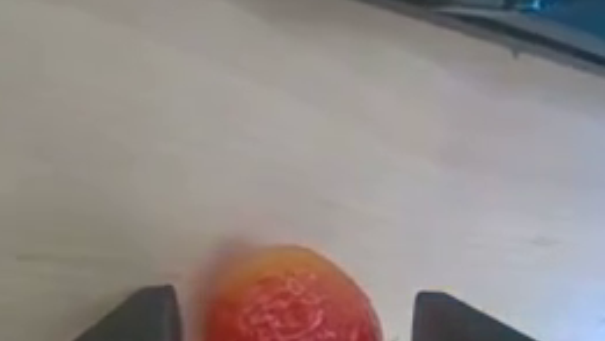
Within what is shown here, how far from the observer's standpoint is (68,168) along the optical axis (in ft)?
0.378

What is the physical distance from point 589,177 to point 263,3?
0.324ft

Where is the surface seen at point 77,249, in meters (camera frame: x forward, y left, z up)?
(0.117, 0.036, -0.013)

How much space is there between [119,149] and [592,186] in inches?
4.78

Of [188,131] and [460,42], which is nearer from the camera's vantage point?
[188,131]

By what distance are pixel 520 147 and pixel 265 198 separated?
0.068m

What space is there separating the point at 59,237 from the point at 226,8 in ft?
0.158

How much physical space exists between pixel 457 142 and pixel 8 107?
0.093 meters

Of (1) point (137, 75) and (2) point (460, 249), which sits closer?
(1) point (137, 75)

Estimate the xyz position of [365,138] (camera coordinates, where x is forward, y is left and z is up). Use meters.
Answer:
(0.148, -0.012, 0.006)

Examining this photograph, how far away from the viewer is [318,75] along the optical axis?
0.142 metres

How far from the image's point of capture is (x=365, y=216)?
0.149 metres

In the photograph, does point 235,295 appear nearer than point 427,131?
Yes

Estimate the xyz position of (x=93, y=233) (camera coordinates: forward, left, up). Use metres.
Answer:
(0.118, 0.034, -0.010)

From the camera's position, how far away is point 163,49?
124 mm

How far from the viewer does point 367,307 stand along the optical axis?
135 mm

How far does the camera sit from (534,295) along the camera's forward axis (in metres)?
0.179

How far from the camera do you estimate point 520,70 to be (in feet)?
0.566

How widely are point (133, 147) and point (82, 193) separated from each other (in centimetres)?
1.1

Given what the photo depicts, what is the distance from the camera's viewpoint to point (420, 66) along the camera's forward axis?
0.156 metres

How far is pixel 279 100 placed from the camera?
13.7 cm
